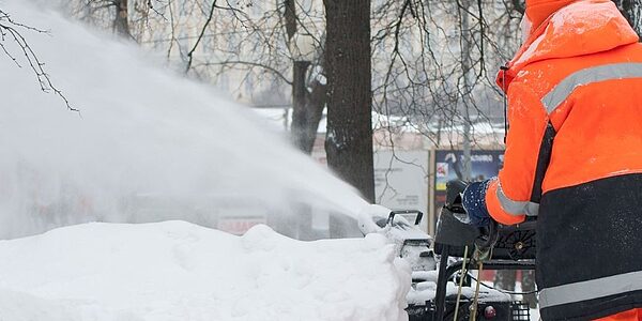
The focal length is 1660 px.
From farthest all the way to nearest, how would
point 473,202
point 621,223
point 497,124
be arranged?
point 497,124, point 473,202, point 621,223

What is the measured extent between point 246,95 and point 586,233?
47460 millimetres

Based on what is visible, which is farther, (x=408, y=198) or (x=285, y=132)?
(x=408, y=198)

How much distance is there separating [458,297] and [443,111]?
45.8 ft

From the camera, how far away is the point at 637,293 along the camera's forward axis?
16.1 ft

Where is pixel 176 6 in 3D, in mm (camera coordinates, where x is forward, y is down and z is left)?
(26500, -2458, 2321)

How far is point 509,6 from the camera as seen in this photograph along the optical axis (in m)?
23.7

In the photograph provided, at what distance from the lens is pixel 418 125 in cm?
2344

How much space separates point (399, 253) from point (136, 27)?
17126 millimetres

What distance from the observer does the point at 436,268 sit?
327 inches

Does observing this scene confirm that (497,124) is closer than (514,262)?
No

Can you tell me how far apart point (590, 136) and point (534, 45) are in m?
0.50

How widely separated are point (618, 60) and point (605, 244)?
23.0 inches

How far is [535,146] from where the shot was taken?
5172 mm

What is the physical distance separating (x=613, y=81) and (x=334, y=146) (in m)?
11.2

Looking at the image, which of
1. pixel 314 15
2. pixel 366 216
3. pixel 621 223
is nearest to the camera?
pixel 621 223

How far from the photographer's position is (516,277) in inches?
1204

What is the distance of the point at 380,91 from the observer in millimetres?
25500

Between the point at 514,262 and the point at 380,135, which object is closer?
the point at 514,262

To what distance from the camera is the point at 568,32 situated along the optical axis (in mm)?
5172

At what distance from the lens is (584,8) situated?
5309 millimetres

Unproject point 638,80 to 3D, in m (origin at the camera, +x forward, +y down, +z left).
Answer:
(5.10, -0.25, -0.98)

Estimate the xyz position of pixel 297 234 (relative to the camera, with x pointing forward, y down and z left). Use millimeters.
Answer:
(27656, 1243, 384)
